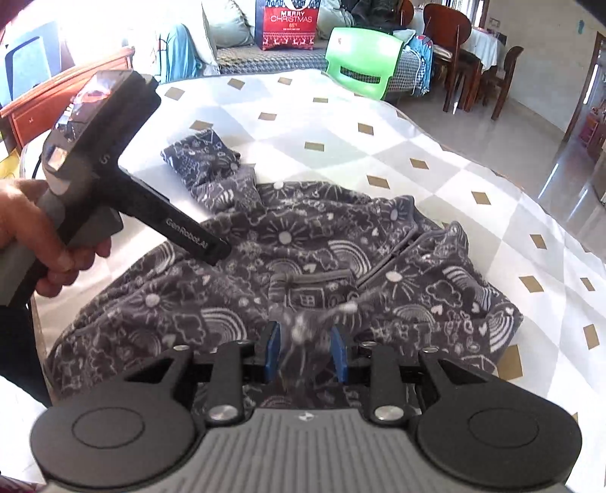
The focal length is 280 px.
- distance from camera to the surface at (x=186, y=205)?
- 0.408m.
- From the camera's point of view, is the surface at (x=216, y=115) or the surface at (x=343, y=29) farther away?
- The surface at (x=343, y=29).
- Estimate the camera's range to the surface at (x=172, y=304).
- 0.265m.
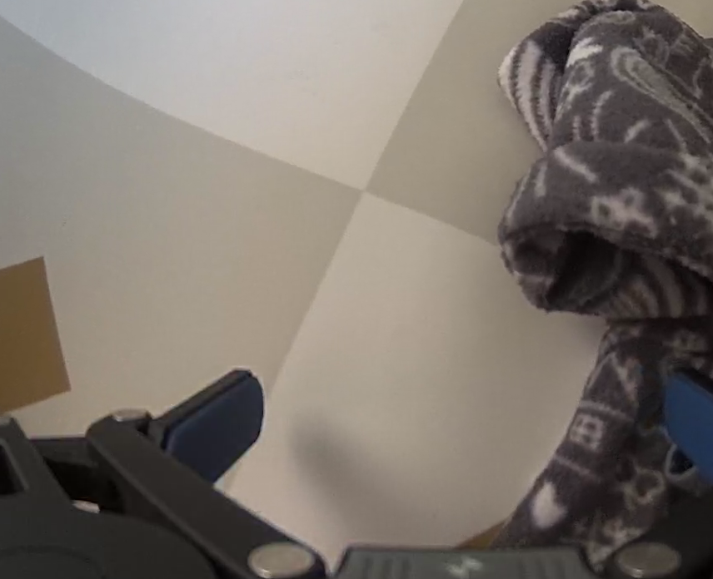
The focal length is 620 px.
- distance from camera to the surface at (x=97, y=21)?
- 0.201m.
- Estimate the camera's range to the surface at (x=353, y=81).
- 0.201m.
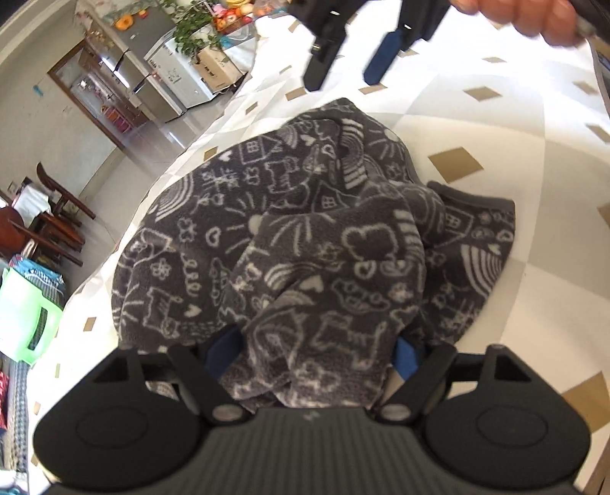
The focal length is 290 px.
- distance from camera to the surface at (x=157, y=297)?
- 0.182m.
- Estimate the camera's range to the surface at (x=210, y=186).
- 0.220m.
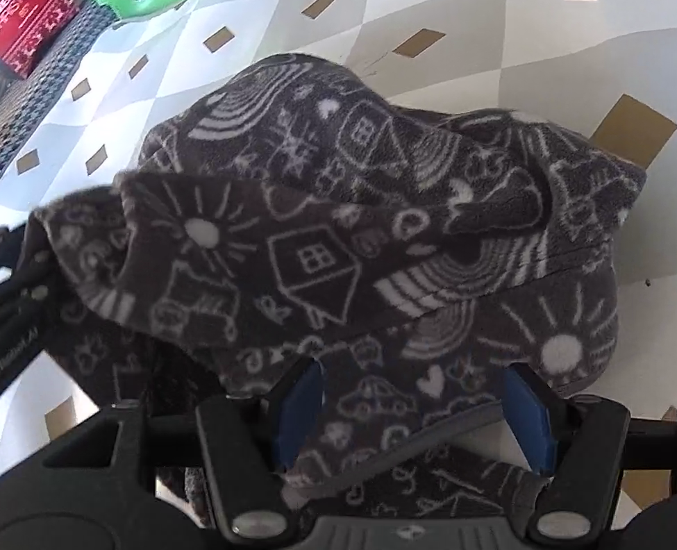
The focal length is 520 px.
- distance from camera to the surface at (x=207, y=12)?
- 0.749m.
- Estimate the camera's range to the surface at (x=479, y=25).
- 0.410m.
